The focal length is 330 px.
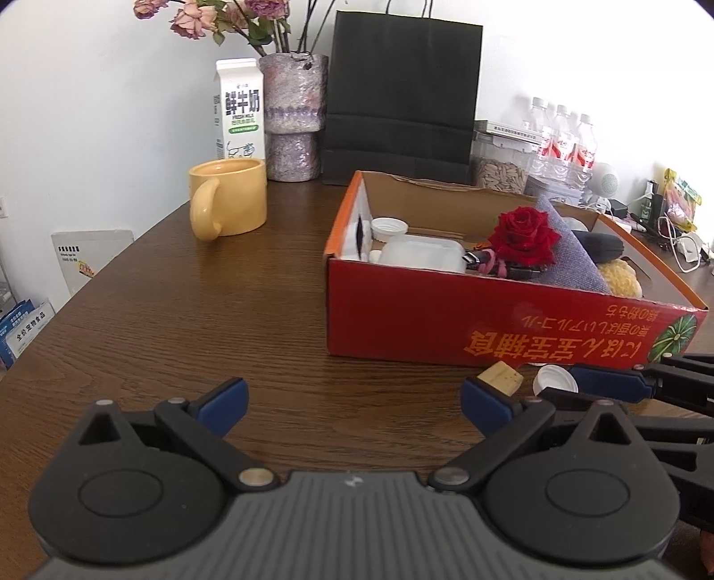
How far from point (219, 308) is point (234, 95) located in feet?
1.251

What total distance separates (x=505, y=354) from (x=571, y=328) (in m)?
0.048

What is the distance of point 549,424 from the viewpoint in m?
0.078

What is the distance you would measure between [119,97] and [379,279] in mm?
851

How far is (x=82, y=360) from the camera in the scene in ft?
0.605

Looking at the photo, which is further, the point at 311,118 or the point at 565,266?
the point at 311,118

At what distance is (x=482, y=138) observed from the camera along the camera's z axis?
494mm

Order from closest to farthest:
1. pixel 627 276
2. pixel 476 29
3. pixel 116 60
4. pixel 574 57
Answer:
pixel 627 276 < pixel 476 29 < pixel 574 57 < pixel 116 60

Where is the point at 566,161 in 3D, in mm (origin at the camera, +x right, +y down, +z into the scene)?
(442, -284, 552)

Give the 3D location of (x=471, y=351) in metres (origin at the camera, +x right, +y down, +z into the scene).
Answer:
(0.073, 0.034, 0.199)

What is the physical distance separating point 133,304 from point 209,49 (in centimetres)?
60.2

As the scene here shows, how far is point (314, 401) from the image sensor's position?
183 millimetres

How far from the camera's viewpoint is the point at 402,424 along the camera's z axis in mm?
173

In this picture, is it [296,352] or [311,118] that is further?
[311,118]

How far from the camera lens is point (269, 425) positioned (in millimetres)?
167

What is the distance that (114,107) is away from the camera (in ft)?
1.852

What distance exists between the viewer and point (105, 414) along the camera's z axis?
7.1cm

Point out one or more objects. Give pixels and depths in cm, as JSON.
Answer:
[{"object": "yellow mug", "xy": [228, 199], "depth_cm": 33.7}, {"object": "white container", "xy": [422, 253], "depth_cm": 23.1}, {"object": "grey cloth", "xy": [569, 259], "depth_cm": 22.6}, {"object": "cap", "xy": [557, 378], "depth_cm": 16.9}]
